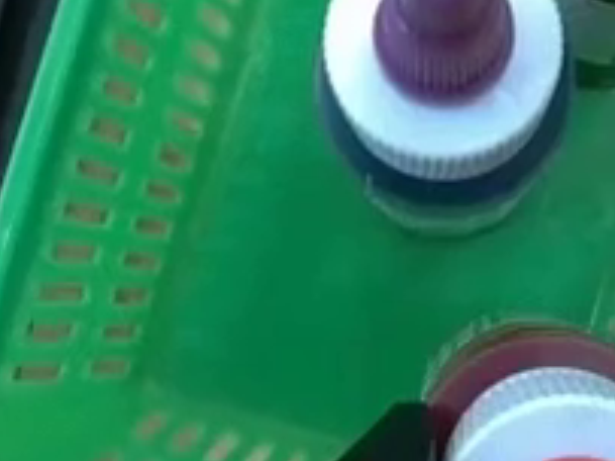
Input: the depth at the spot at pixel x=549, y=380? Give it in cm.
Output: Estimated at 9.5 cm.
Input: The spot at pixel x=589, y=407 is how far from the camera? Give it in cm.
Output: Close to 8.8 cm.
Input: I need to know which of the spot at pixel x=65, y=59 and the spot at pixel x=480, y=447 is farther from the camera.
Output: Probably the spot at pixel x=65, y=59.
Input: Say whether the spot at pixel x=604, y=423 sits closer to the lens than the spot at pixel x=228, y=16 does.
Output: Yes.
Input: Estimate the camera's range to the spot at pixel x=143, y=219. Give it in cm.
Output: I'd say 19.4 cm.
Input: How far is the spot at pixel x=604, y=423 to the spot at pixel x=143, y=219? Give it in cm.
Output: Roughly 12.3 cm.
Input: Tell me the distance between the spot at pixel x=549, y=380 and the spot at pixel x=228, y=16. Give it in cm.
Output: I'd say 12.7 cm.
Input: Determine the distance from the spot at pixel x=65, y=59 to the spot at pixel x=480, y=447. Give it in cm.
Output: Close to 9.6 cm.
